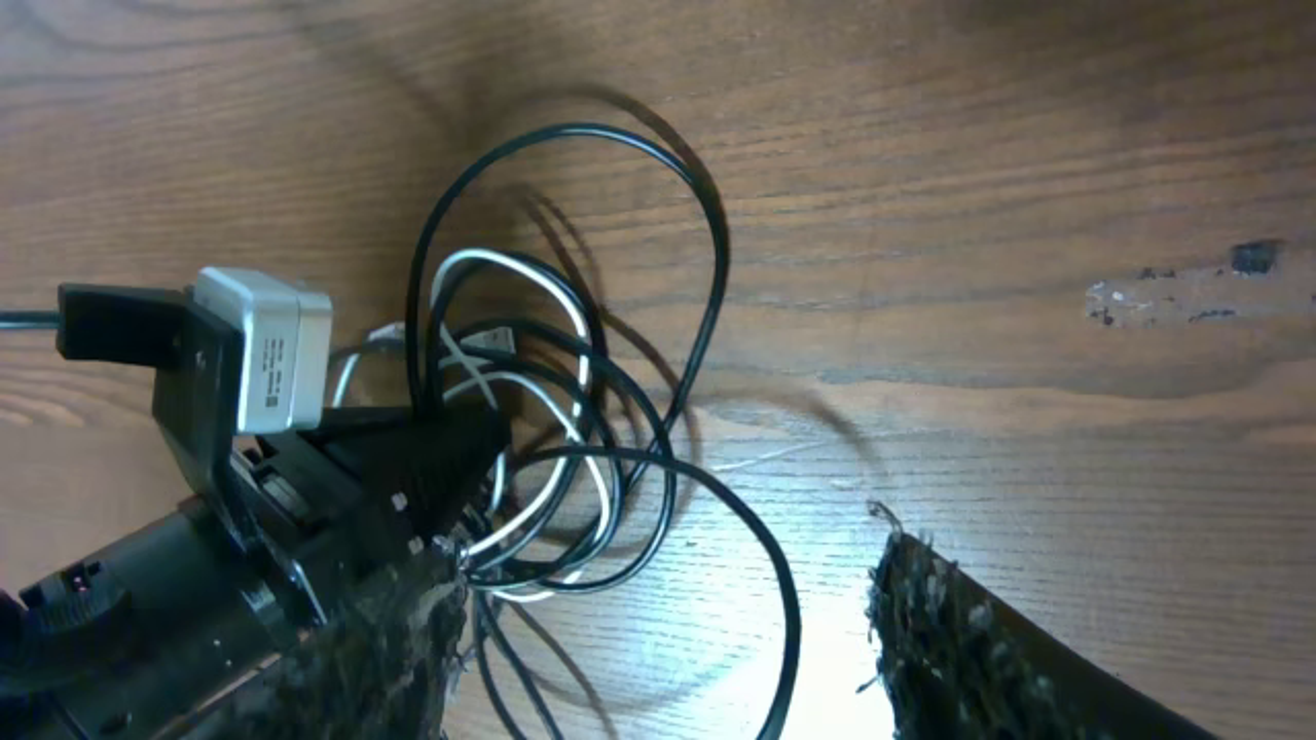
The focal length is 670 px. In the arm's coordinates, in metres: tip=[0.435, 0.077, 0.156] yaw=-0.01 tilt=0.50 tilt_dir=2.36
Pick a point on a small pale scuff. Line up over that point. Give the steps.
Small pale scuff: pixel (1173, 299)
Spot straight below the gripper: (817, 427)
Gap right in the picture ≈ 0.106 m
Gap up in the picture ≈ 0.046 m
Picture right, in the arm's axes = (cos(yaw), sin(yaw)) = (cos(-0.01), sin(-0.01)) = (1.000, -0.010)
Picture up, in the arm's axes = (-sin(yaw), cos(yaw)) = (0.010, 1.000)
Move = gap right × picture right + gap up × picture up = 0.106 × (1.000, -0.010) + 0.046 × (0.010, 1.000) = (0.106, 0.045) m
New position = tip + move = (0.435, 0.077) + (0.106, 0.045) = (0.541, 0.122) m
Distance to move = √(0.106² + 0.045²) = 0.115 m
Already lined up (within 0.02 m)? 0.115 ≥ 0.02, so no
